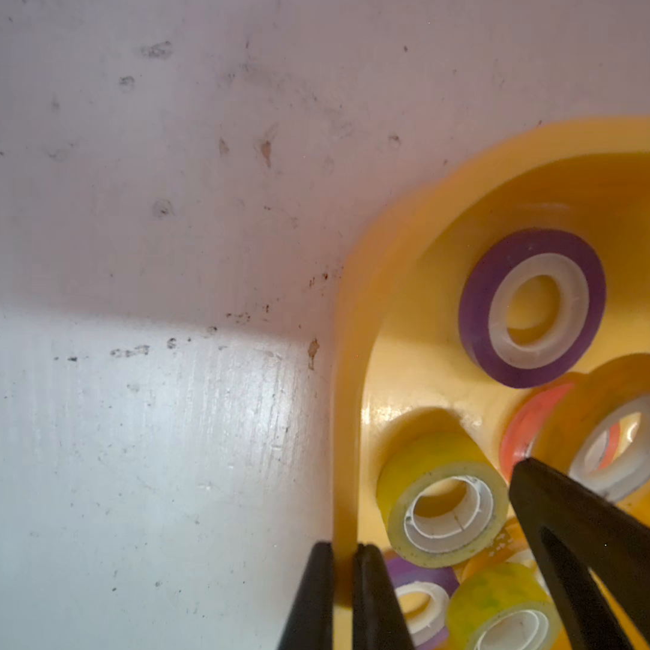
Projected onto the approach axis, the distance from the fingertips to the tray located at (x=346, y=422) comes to 1.1 centimeters.
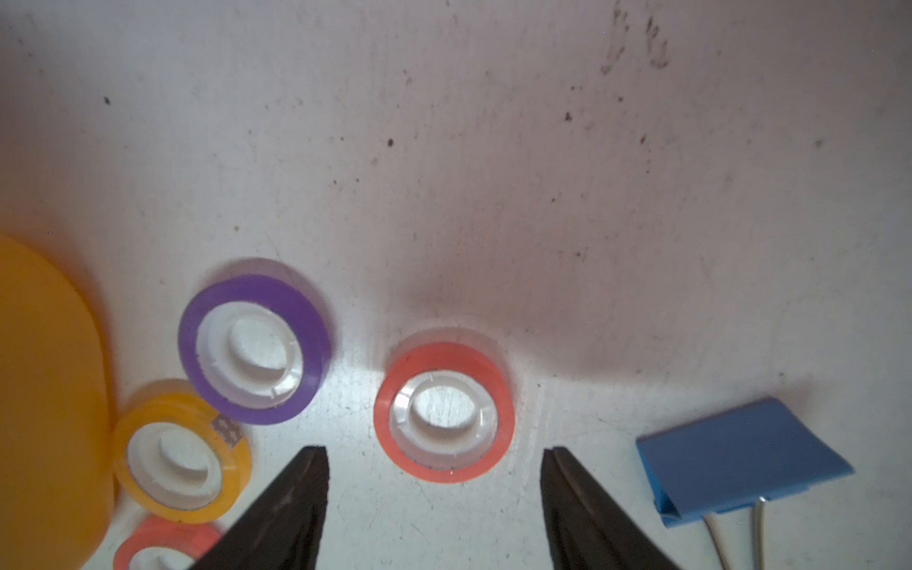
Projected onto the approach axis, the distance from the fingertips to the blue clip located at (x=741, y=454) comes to 1.1 centimeters.
